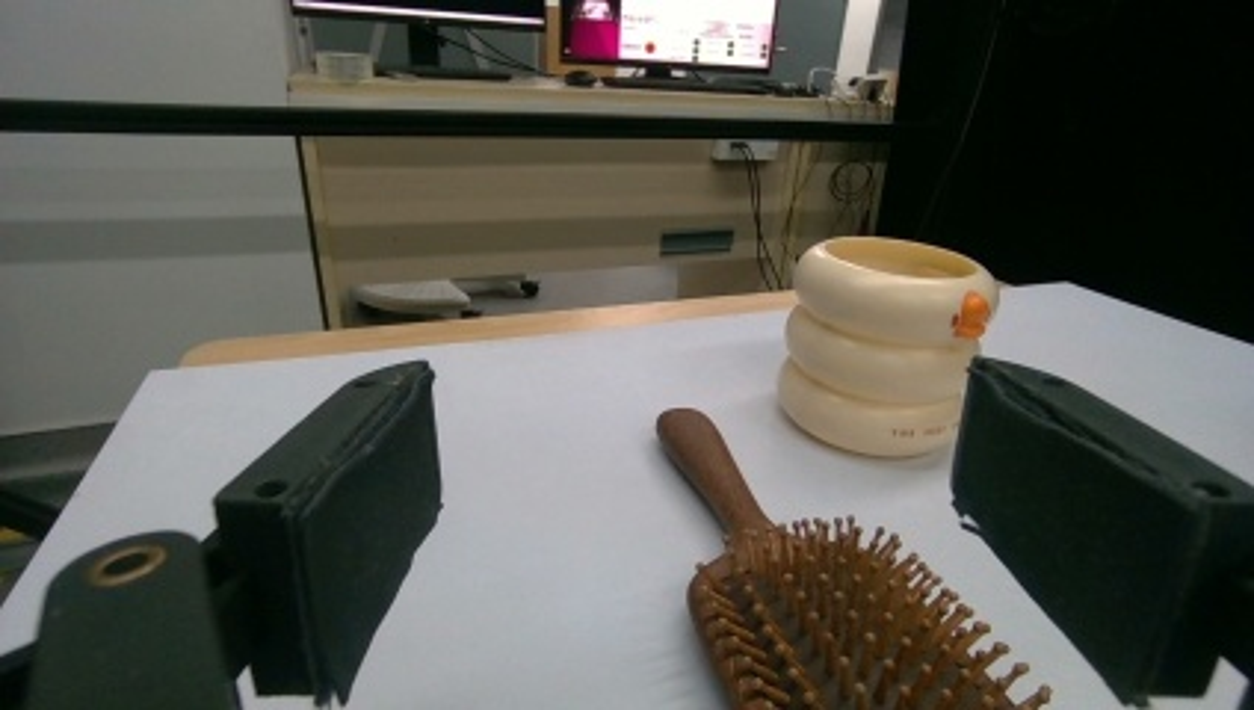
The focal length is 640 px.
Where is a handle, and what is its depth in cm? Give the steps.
Position in the image: (693, 445)
Endpoints: (691, 485), (732, 461)
Span in the image = sqrt((732 - 691)^2 + (485 - 461)^2) = 48 px
Actual span ≈ 2.2 cm
Depth = focal length * actual span / span in the image = 640 * 2.2 / 48 = 29.3 cm
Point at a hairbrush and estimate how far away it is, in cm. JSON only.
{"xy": [829, 619], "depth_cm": 19.6}
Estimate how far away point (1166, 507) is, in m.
0.063
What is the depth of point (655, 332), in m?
0.486
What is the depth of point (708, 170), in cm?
159.5
